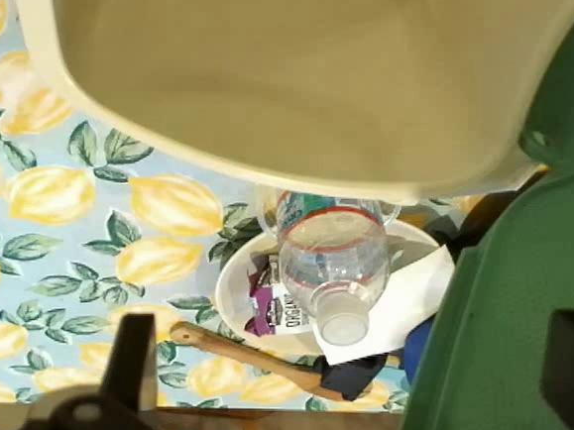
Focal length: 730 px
### The surface at (244,405) is it farther from camera than the surface at (178,186)? Yes or no?
yes

### The surface at (378,424) is it farther from camera than the surface at (379,354)? Yes or no?
yes

### The surface at (311,236) is it farther from camera than the surface at (320,401)? Yes or no?
no

### Find the distance between the surface at (38,220) and the camera. (in cm) Round it. Answer in a sentence.
In this image, the depth of the surface at (38,220) is roughly 63 cm.

### Estimate how far the surface at (311,236) lies from the surface at (244,405) in the physical scene. (in cm) Round it. Answer in a sentence.
The straight-line distance between the surface at (244,405) and the surface at (311,236) is 56 cm.

